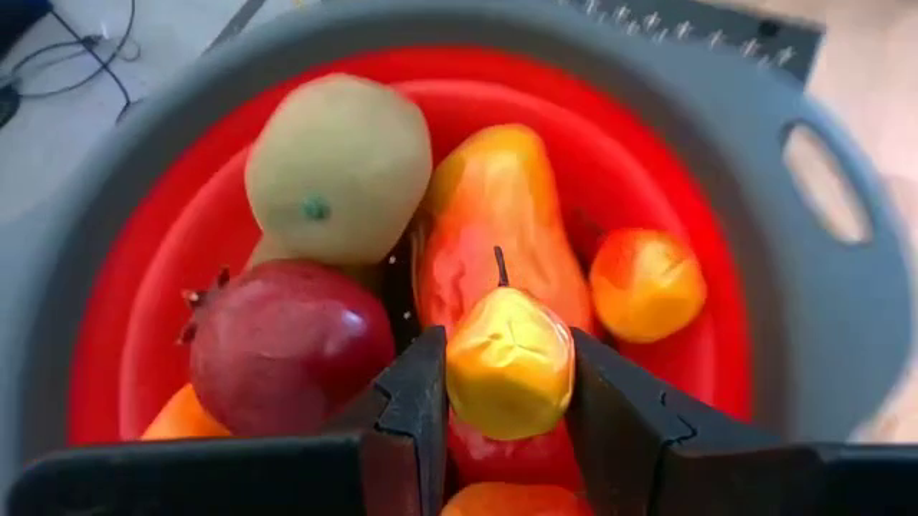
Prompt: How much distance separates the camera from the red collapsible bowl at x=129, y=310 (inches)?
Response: The range from the camera to the red collapsible bowl at x=129, y=310 is 5.5 inches.

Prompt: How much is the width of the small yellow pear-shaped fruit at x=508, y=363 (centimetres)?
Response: The width across the small yellow pear-shaped fruit at x=508, y=363 works out to 2.4 centimetres.

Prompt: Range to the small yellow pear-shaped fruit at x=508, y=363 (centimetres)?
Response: In camera coordinates, the small yellow pear-shaped fruit at x=508, y=363 has a depth of 8.2 centimetres.

